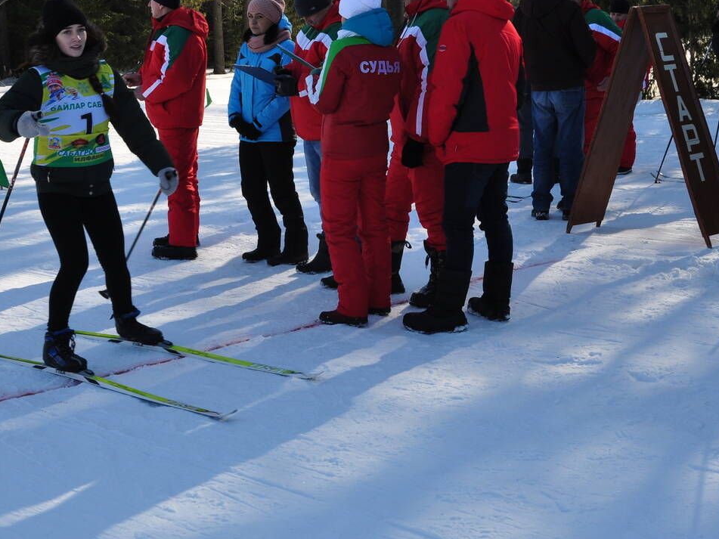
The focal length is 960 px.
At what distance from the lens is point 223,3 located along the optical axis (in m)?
25.9

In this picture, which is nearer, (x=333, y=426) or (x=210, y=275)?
(x=333, y=426)

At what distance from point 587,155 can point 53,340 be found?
4079 mm

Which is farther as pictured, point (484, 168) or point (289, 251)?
point (289, 251)

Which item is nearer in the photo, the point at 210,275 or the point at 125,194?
the point at 210,275

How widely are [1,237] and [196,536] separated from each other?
15.3 feet

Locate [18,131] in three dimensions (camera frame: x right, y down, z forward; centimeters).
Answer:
(-142, -58, 395)

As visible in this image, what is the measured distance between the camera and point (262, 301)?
5.53m

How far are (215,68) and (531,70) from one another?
62.0 feet

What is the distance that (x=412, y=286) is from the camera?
5.88m

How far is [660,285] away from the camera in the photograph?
5806 millimetres

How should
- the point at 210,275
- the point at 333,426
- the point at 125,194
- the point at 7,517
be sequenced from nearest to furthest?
the point at 7,517 < the point at 333,426 < the point at 210,275 < the point at 125,194

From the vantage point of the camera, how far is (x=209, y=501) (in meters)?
3.22

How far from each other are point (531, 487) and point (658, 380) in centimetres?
125

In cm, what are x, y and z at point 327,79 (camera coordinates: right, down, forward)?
(-15, -92, 466)

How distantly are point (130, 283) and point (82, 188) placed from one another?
66 centimetres

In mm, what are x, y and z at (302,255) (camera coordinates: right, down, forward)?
(-377, -90, 6298)

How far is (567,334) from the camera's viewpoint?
497cm

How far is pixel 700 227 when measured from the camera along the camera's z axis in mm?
6557

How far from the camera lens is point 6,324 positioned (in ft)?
16.6

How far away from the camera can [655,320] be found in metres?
5.17

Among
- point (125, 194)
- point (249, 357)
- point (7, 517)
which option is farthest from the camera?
point (125, 194)

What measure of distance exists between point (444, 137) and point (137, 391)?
6.23 ft
